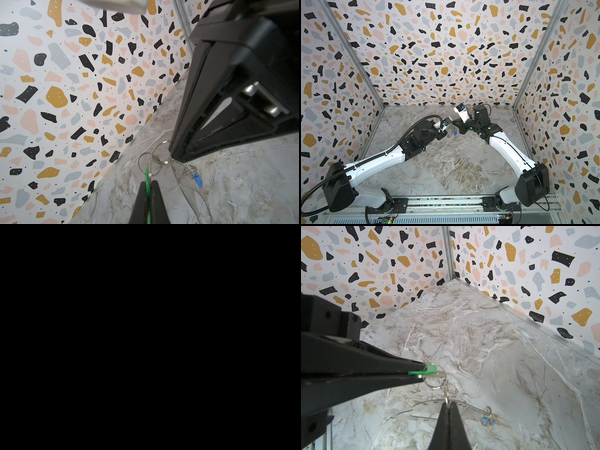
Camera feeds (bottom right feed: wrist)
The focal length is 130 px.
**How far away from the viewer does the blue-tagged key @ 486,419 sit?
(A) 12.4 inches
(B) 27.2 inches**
A

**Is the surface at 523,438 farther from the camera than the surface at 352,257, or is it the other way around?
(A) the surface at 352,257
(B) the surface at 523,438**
A

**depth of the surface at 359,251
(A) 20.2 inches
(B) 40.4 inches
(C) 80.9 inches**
A

